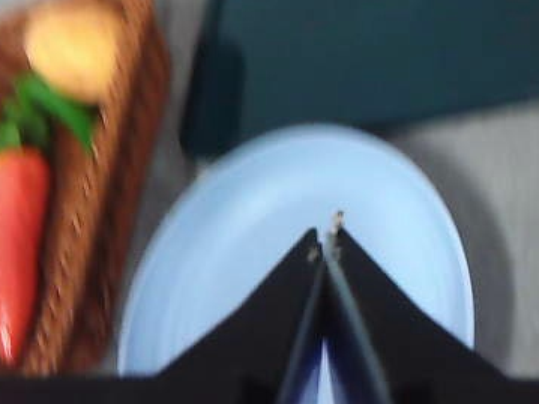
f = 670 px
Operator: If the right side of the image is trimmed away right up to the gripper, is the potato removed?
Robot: no
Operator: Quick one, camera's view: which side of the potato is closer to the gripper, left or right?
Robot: right
